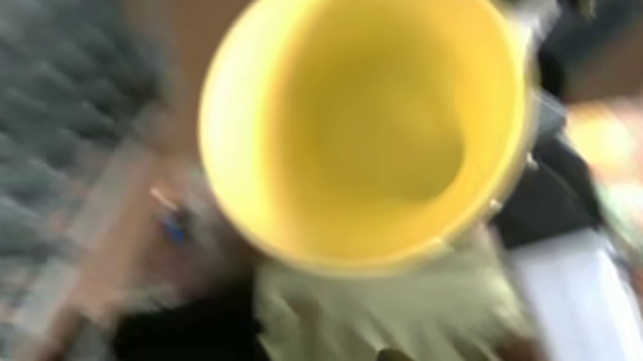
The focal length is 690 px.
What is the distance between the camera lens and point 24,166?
20.07 inches

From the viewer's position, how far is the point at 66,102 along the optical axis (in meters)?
0.586

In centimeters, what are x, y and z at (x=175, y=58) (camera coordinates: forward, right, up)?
(78.8, -17.1, 14.3)

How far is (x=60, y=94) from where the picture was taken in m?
0.575

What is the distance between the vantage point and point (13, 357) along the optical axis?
0.358 m

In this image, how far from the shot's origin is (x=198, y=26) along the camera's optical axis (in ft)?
2.569

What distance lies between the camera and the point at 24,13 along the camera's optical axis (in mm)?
531

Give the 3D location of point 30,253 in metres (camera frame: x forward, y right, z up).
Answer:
(0.451, -0.200, -0.052)

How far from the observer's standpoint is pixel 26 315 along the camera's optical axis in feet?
1.282

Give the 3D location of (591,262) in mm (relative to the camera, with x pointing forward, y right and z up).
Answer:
(395, 137, -42)

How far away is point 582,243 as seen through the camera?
39.1cm

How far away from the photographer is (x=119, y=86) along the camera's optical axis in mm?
687
